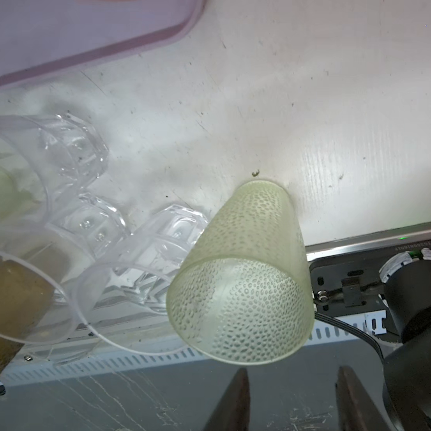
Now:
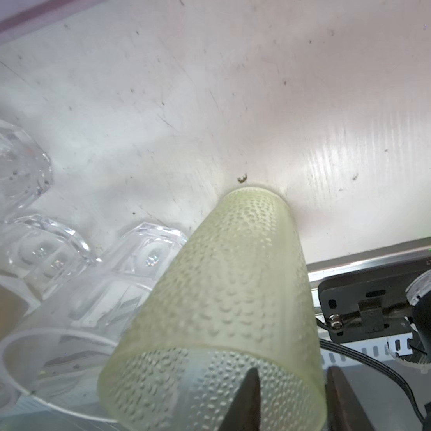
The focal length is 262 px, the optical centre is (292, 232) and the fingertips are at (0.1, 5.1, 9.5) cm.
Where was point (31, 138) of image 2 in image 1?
[97, 132]
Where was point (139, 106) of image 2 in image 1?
[184, 114]
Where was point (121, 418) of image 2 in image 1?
[173, 323]
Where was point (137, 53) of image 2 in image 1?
[188, 77]
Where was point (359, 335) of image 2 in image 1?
[341, 310]
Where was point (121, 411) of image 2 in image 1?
[174, 319]
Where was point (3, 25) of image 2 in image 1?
[98, 53]
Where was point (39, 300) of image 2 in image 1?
[94, 258]
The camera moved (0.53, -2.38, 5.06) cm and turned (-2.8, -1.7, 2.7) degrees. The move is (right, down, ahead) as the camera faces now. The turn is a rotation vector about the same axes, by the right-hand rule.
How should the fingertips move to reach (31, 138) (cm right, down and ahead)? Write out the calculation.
In image 1: (97, 132)
Lens distortion: small
Without the rotation = (97, 132) rotated by (2.8, 1.7, -2.7) degrees = (101, 129)
Parallax in x = 101 - 31 = 70 px
Pixels from centre = 101 - 292 = -191 px
Depth = (focal length * move right - pixels from centre * move ahead) / parallax = (262 * 0.53 - (-191) * 5.06) / 70 = (138.86 - (-966.46)) / 70 = 1105.32 / 70 = 15.8 cm
Right of the camera ≈ -15.8 cm
Down from the camera ≈ -5.3 cm
Offset = (right, down, depth) - fingertips = (-15.8, -5.3, 15.8) - (0.1, 5.1, 9.5) = (-15.9, -10.4, 6.3) cm
Between the fingers? no
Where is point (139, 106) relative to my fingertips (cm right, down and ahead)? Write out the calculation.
In image 1: (184, 114)
Lens distortion: small
Without the rotation = (184, 114) rotated by (2.8, 1.7, -2.7) degrees = (185, 105)
Parallax in x = 185 - 139 = 46 px
Pixels from centre = 185 - 292 = -107 px
Depth = (focal length * move right - pixels from centre * move ahead) / parallax = (262 * 0.53 - (-107) * 5.06) / 46 = (138.86 - (-541.42)) / 46 = 680.28 / 46 = 14.8 cm
Right of the camera ≈ -8.6 cm
Down from the camera ≈ -6.6 cm
Offset = (right, down, depth) - fingertips = (-8.6, -6.6, 14.8) - (0.1, 5.1, 9.5) = (-8.7, -11.7, 5.3) cm
Between the fingers? no
